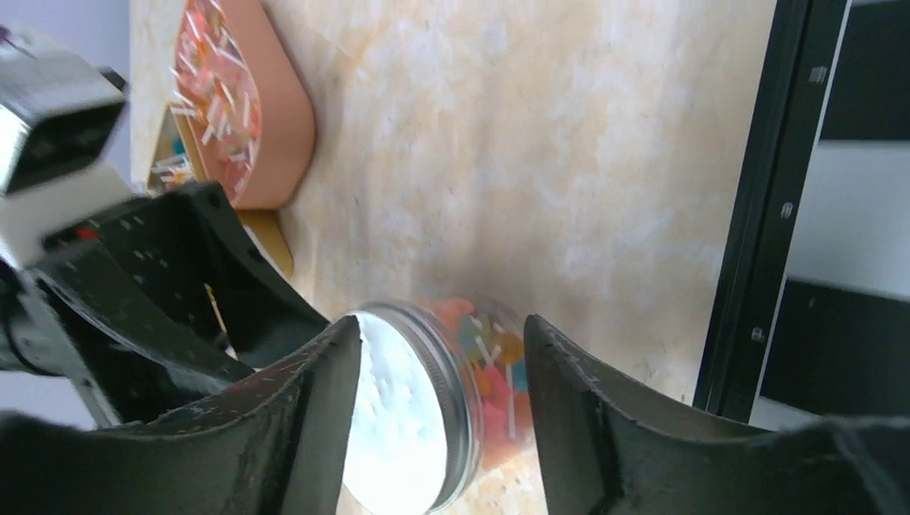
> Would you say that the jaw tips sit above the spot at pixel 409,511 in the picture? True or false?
True.
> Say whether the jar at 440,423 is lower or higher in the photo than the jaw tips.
Lower.
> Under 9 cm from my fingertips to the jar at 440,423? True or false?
True.
